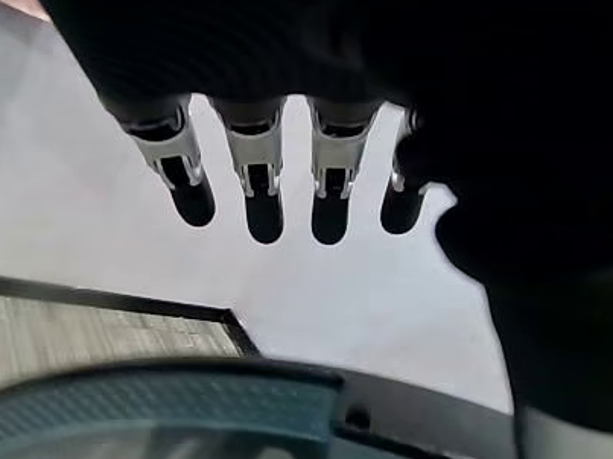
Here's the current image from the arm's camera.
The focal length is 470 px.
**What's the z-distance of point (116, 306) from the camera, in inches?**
It's 43.7 inches away.

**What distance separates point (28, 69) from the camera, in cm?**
81.8 centimeters from the camera.

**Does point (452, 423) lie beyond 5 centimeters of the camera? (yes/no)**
Yes

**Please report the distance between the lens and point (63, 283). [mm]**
Its depth is about 1017 millimeters.

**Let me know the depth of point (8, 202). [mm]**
Somewhere near 892 millimeters.

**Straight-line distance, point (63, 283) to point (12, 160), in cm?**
About 27.9 centimeters, straight-line.

